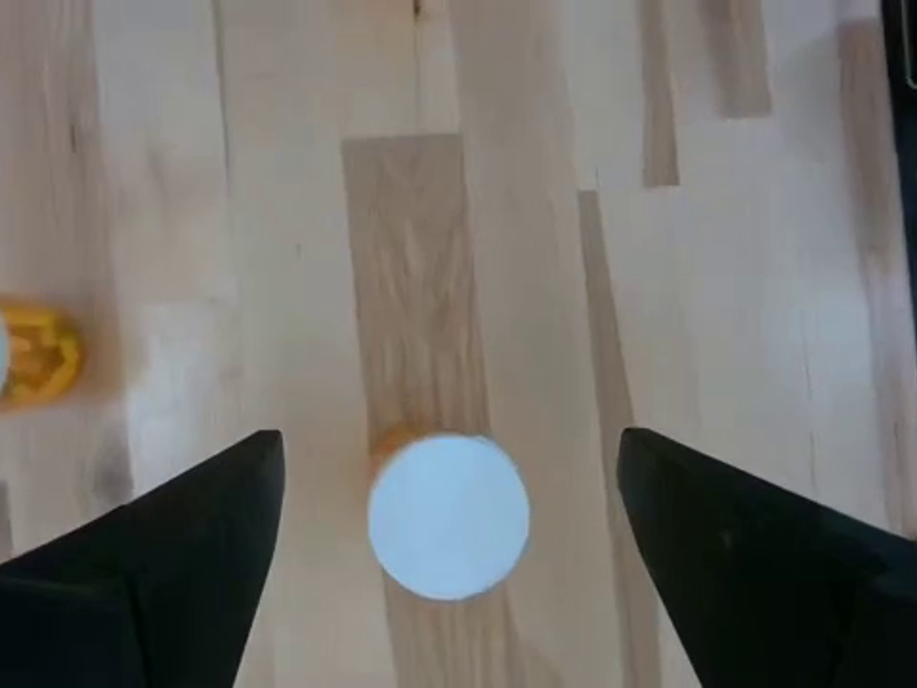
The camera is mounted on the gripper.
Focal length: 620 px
In this picture, how far from the camera is the white-capped amber pill bottle, in m? Roughly is fine. Format: JSON

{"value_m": 0.17}

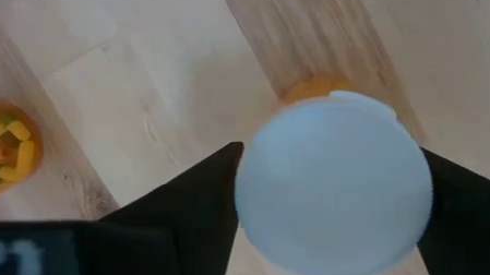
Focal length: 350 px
In this picture, how far from the camera is the white cap, in m? Roughly is fine. Format: JSON

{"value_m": 0.08}

